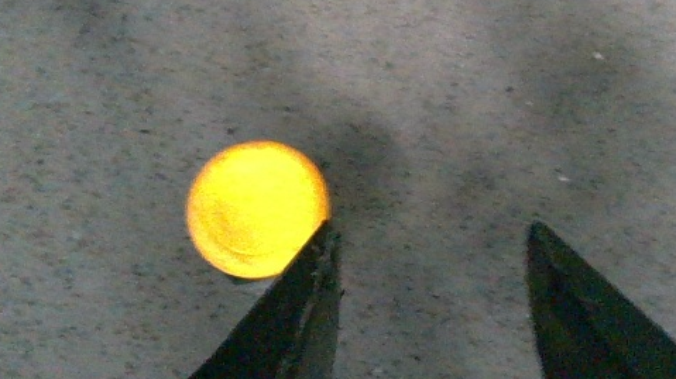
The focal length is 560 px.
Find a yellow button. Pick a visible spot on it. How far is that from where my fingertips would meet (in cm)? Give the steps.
Where the fingertips would meet: pixel (431, 238), depth ≈ 10.0 cm
Yellow button: pixel (256, 204), depth ≈ 14.5 cm
Ahead = object depth - fingertip depth = 14.5 - 10.0 = 4.5 cm
Right of the fingertips ≈ -4.2 cm
Down from the fingertips ≈ 0.1 cm
Distance = √(ahead² + right² + down²) = √(4.5² + (-4.2)² + 0.1²) = 6.2 cm
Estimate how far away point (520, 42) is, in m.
0.25
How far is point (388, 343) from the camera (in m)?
0.20
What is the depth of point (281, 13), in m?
0.26
